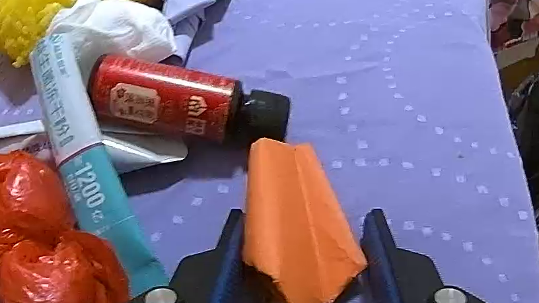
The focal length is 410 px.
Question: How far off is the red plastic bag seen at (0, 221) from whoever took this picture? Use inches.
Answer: Roughly 3.4 in from the viewpoint.

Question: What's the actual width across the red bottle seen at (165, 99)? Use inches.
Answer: I'd say 0.9 in.

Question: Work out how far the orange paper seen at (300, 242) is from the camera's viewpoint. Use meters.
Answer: Around 0.106 m.

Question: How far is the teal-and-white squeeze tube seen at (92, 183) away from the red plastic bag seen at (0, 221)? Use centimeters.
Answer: My estimate is 3.2 cm.

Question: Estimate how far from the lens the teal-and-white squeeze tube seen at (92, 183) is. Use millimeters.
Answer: The depth is 111 mm.

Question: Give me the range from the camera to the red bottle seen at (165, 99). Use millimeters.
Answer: It's about 127 mm away.

